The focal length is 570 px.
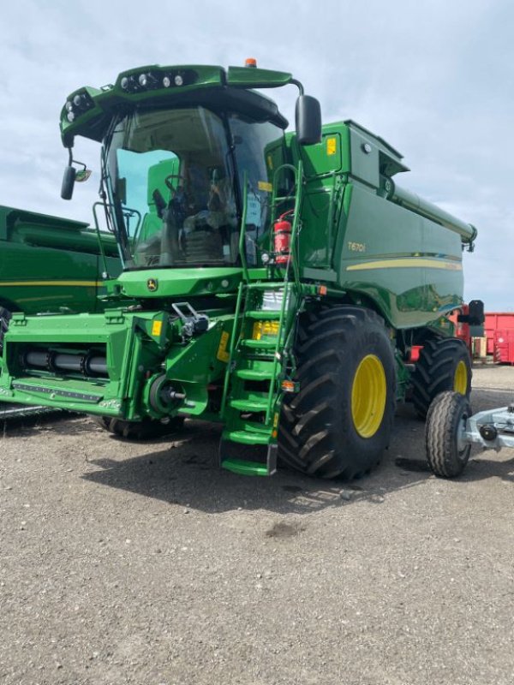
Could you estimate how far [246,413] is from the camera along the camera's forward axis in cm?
477

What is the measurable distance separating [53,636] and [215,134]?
364 centimetres

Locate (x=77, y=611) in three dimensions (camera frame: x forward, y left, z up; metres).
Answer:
(2.64, 0.83, -1.25)

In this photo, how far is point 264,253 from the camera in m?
4.48

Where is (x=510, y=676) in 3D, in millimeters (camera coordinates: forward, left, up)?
(2225, -987, -1301)

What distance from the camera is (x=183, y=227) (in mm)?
4758

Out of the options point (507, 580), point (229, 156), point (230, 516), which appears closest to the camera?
point (507, 580)

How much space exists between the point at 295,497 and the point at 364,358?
1305mm

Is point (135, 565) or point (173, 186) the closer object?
point (135, 565)

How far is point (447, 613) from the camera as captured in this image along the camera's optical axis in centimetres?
268

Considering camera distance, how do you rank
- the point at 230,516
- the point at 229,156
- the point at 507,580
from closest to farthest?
the point at 507,580, the point at 230,516, the point at 229,156

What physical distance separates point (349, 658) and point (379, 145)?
505 centimetres

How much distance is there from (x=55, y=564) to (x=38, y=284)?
17.7ft

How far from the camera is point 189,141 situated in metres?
4.61

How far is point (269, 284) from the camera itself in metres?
4.34

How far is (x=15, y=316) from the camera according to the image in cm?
496

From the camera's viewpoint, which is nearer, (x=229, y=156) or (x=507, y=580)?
(x=507, y=580)

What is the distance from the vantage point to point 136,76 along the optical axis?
14.3 feet

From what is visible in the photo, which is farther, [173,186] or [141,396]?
[173,186]

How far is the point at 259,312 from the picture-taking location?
4.32 meters

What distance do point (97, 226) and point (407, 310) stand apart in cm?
342

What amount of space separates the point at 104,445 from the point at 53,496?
1562 mm

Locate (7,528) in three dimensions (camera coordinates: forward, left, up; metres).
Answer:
(3.59, 1.57, -1.17)
